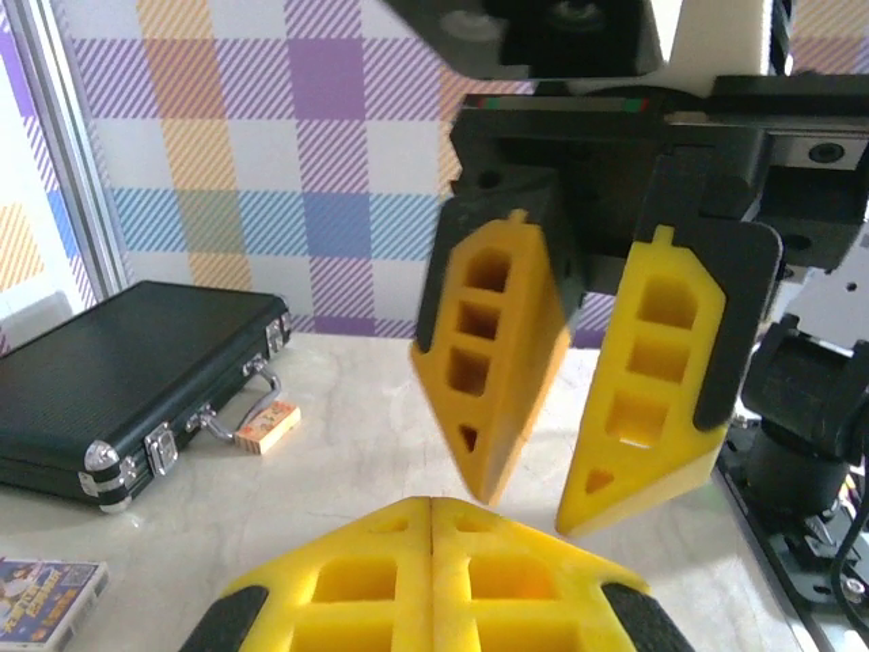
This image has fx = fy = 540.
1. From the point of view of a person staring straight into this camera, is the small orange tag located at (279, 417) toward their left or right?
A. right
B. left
A
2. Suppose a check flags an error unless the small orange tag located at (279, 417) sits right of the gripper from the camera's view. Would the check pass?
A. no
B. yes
A
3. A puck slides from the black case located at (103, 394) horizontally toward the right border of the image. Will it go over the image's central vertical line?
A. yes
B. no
A
